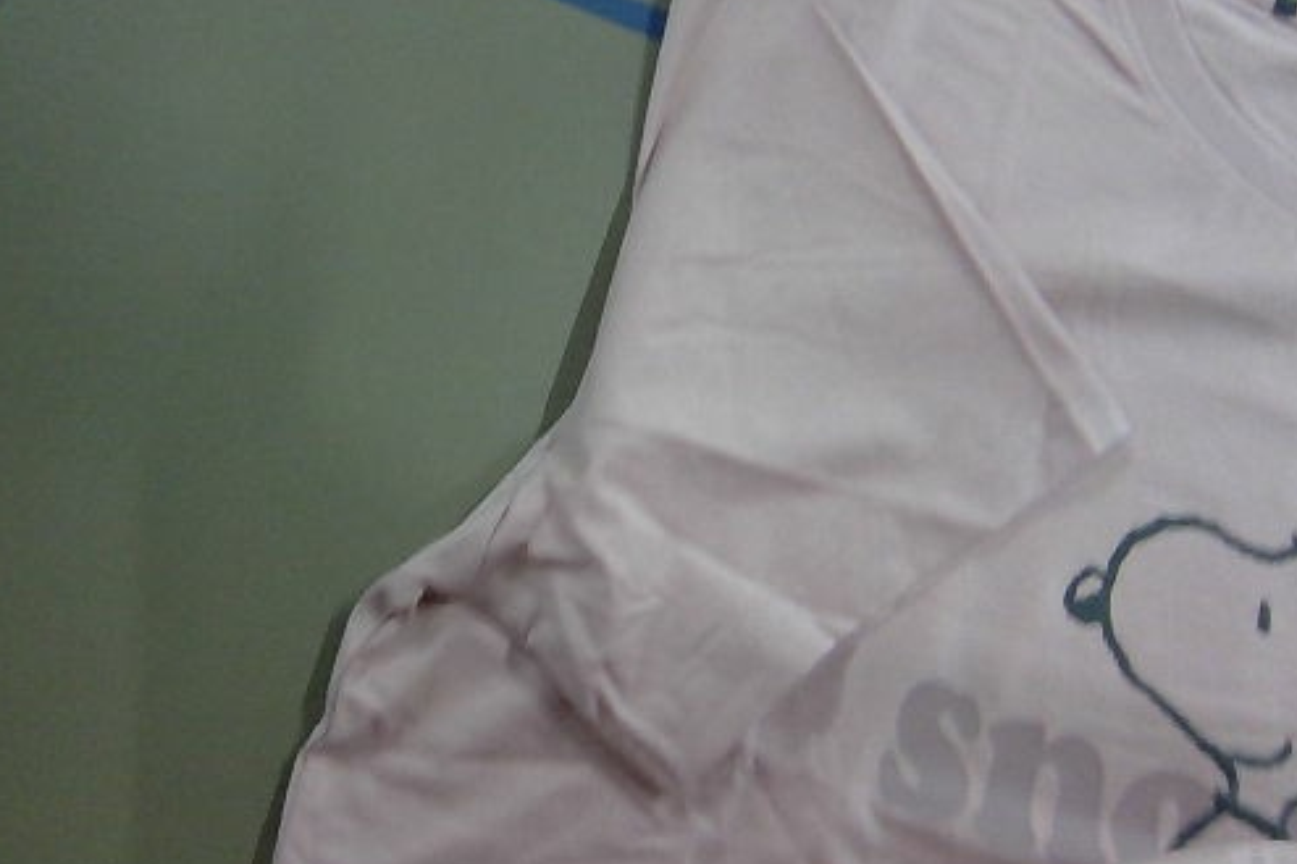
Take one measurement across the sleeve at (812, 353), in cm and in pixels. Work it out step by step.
True size ≈ 15.4 cm
Edge pixels: (612, 290), (1110, 448)
Size in pixels = √((1110 − 612)² + (448 − 290)²) = 522 px
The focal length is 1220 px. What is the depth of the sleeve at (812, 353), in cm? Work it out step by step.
Depth = focal length × true size / size in pixels = 1220 × 15.4 / 522 = 36.0 cm
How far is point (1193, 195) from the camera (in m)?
0.38
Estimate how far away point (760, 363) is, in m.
0.35
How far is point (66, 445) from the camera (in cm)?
32.0
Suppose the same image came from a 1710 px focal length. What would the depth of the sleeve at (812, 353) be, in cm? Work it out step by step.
Depth = focal length × true size / size in pixels = 1710 × 15.4 / 522 = 50.4 cm
